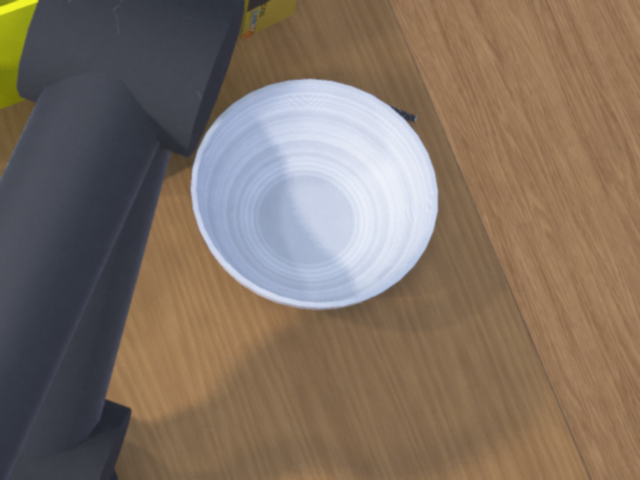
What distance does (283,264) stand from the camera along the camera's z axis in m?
1.227

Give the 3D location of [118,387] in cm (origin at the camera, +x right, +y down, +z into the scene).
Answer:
(-11.9, 8.7, 119.0)

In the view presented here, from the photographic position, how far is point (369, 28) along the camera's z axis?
1.301m

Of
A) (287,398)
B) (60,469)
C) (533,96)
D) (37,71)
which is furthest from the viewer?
(533,96)

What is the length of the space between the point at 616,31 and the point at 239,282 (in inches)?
48.28

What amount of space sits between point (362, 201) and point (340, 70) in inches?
3.69

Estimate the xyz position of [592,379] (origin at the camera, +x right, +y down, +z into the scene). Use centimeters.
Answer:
(29.1, 14.9, 214.9)

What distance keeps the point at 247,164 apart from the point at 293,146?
0.032 m

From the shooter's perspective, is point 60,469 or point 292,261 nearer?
point 60,469

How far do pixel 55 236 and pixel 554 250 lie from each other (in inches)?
56.76

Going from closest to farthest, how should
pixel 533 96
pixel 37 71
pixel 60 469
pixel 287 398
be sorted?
1. pixel 37 71
2. pixel 60 469
3. pixel 287 398
4. pixel 533 96

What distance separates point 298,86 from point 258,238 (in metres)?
0.096

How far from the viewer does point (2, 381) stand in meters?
0.793

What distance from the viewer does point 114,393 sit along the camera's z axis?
1188 millimetres

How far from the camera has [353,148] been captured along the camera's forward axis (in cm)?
125.1

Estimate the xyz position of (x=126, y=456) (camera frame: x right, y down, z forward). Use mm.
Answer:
(-113, 126, 1175)

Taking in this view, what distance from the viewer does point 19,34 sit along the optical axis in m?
1.171

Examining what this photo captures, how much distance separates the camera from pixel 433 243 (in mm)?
1250

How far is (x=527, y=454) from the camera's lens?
120.5 cm

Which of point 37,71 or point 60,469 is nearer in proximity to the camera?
point 37,71

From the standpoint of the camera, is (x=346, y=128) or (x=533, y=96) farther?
(x=533, y=96)

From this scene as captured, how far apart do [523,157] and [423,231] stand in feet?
3.436

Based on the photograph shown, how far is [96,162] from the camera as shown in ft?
2.670
